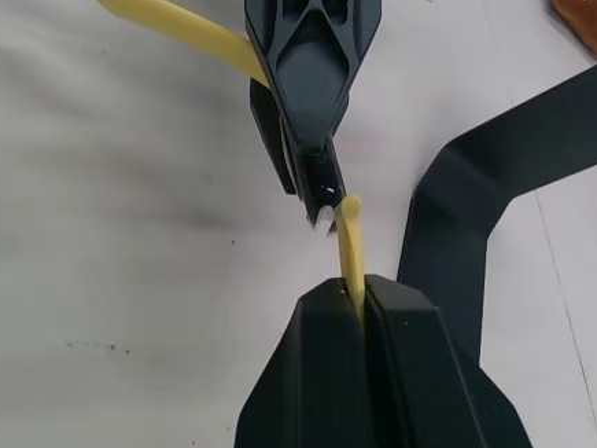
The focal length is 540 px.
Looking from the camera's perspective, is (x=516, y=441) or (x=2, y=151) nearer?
(x=516, y=441)

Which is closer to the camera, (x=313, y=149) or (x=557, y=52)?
(x=313, y=149)

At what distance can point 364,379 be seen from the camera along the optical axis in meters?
0.066

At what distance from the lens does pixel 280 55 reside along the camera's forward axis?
0.372ft

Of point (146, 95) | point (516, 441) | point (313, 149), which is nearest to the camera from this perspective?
point (516, 441)

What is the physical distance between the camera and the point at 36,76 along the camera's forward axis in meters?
0.167

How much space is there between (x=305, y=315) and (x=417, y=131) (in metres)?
0.213

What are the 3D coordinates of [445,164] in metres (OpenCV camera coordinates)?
(0.070, -0.028, 0.258)

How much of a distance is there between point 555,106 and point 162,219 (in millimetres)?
161

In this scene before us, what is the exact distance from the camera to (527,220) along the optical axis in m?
0.306

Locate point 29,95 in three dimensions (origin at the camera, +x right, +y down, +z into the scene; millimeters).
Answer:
(-81, -39, 164)

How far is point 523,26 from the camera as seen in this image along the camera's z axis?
38.9cm

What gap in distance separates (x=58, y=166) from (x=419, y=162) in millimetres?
167

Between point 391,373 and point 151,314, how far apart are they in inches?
4.40

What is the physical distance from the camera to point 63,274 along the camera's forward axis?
0.499 feet

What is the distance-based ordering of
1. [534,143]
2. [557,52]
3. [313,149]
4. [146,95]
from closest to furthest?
[313,149]
[146,95]
[534,143]
[557,52]

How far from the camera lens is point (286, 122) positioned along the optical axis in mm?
113

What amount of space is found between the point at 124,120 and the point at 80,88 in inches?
0.64

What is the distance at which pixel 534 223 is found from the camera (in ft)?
1.011

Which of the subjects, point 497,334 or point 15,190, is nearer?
point 15,190

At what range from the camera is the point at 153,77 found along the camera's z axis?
19.1cm

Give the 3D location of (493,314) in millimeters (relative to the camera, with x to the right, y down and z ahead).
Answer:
(94, 44, 261)

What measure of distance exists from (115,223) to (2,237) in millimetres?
32
